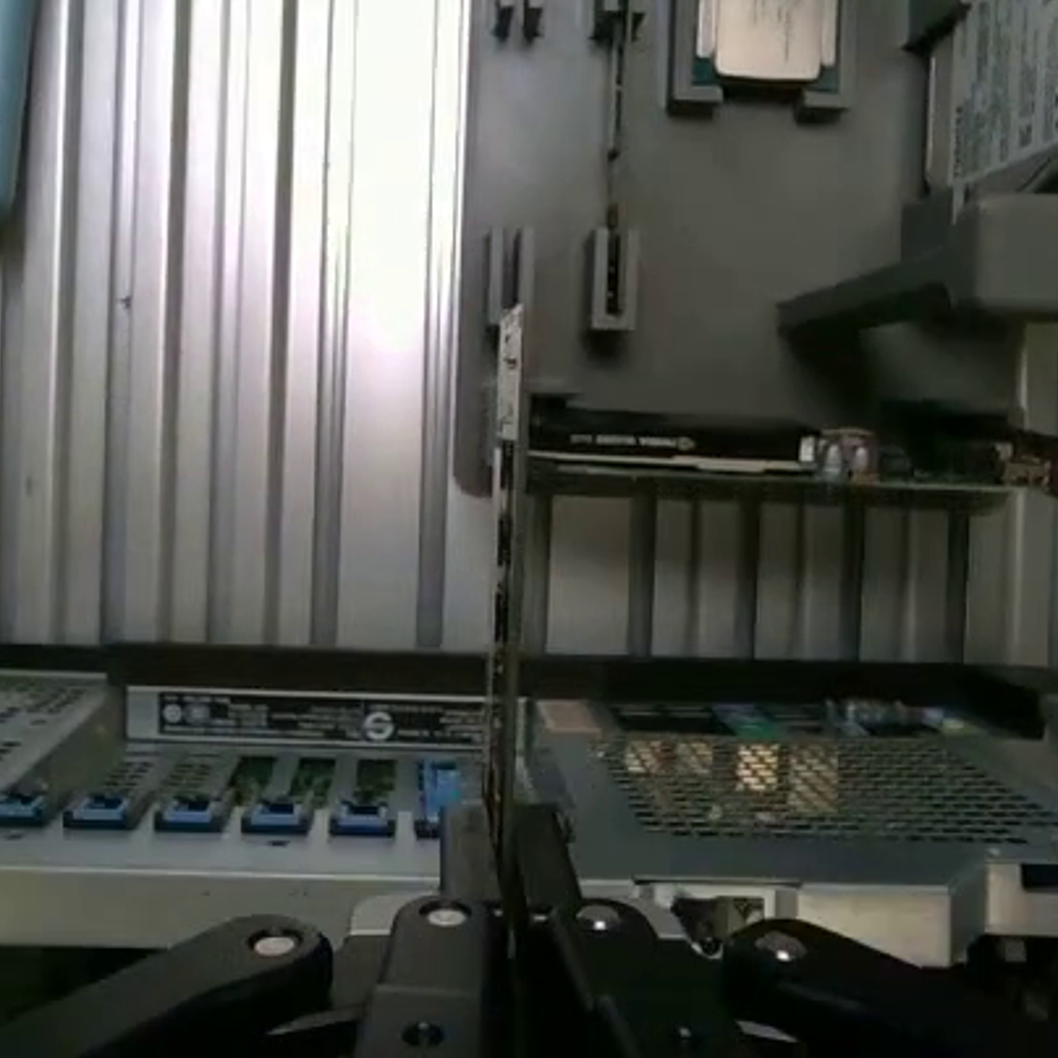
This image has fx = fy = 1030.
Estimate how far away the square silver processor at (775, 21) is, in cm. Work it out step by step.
Actual size ≈ 4.9 cm
Edge pixels: (699, 17), (835, 25)
Apparent size = √((835 − 699)² + (25 − 17)²) = 136 px
Depth = focal length × actual size / apparent size = 1030 × 4.9 / 136 = 37.1 cm
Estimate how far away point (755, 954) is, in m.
0.10
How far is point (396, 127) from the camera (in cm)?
38.6
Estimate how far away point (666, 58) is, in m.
0.38
